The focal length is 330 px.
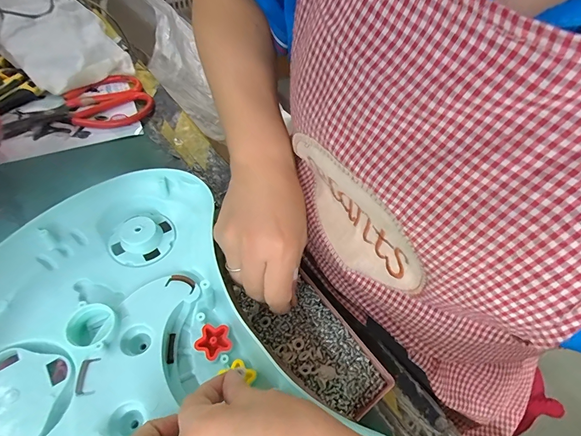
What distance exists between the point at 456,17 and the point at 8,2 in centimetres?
65.1

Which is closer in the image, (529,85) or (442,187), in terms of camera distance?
(529,85)

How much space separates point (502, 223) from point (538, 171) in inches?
0.95

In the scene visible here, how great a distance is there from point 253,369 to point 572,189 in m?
0.221

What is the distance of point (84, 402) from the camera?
21.5cm

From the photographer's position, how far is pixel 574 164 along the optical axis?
0.119 m

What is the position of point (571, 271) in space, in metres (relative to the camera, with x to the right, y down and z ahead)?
(0.112, 0.021, 0.127)

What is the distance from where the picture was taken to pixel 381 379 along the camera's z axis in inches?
10.66

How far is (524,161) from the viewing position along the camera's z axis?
0.130 metres

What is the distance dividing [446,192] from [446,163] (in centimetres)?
1.3

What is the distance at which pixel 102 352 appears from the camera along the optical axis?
231 millimetres

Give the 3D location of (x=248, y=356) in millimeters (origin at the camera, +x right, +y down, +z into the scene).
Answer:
(-32, 106, 254)

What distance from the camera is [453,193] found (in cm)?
14.9

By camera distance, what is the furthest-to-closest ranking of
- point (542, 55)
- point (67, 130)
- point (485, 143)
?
1. point (67, 130)
2. point (485, 143)
3. point (542, 55)

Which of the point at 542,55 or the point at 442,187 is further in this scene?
the point at 442,187

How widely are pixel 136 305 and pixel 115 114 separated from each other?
0.299 meters

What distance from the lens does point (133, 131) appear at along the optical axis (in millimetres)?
433

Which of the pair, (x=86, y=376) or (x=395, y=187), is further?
(x=86, y=376)

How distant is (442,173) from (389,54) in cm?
6.0

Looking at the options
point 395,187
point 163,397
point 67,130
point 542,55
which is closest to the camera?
point 542,55

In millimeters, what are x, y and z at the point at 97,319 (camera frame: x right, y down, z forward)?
(-142, 75, 251)

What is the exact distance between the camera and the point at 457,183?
0.146 metres

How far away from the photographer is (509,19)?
0.114m
